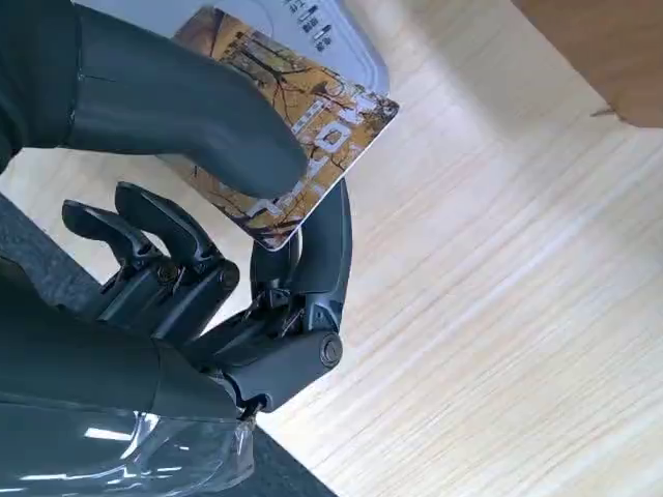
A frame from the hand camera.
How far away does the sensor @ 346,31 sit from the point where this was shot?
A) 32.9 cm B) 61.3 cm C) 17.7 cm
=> C
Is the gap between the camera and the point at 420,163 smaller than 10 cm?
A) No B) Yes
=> A
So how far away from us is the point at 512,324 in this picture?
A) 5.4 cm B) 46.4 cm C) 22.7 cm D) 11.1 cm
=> C
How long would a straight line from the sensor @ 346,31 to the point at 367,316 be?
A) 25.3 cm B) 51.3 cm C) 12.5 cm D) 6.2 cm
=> C
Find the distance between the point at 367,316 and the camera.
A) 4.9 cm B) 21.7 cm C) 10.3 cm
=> B
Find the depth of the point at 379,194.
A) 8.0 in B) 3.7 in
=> A
